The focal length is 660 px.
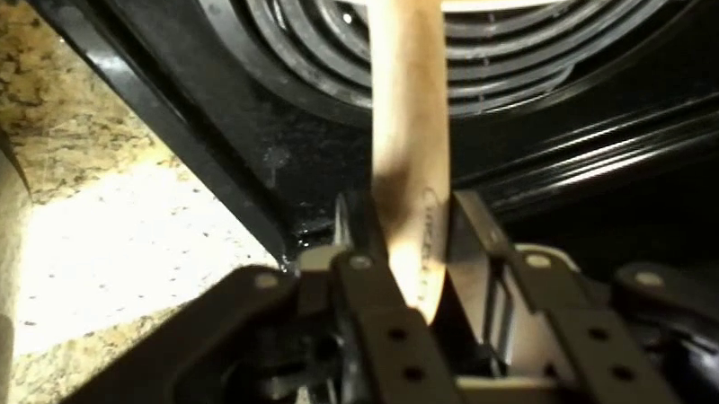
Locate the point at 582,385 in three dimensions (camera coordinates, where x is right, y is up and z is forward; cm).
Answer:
(2.9, -2.4, 9.1)

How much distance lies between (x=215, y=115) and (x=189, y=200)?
5.94 inches

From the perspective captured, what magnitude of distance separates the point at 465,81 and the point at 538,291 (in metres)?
0.19

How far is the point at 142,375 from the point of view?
9.4 centimetres

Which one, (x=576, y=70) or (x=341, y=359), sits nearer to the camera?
(x=341, y=359)

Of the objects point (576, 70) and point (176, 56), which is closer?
point (176, 56)

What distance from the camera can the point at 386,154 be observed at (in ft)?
0.54

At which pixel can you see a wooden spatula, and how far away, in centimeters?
(404,47), 15.5 centimeters

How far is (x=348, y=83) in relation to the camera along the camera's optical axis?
0.921 ft

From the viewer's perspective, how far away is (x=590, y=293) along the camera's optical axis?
0.401 ft

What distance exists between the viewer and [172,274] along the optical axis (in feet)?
1.66

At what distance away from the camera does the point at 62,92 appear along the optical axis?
0.33 metres

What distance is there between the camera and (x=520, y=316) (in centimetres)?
12.0

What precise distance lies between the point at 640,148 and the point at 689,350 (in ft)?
0.87

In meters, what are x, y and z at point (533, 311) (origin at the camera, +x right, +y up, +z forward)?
(0.028, -0.018, 0.112)

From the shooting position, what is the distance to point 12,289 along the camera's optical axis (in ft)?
1.02

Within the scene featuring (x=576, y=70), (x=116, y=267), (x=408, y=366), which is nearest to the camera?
(x=408, y=366)

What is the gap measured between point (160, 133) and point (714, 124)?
28.0 cm
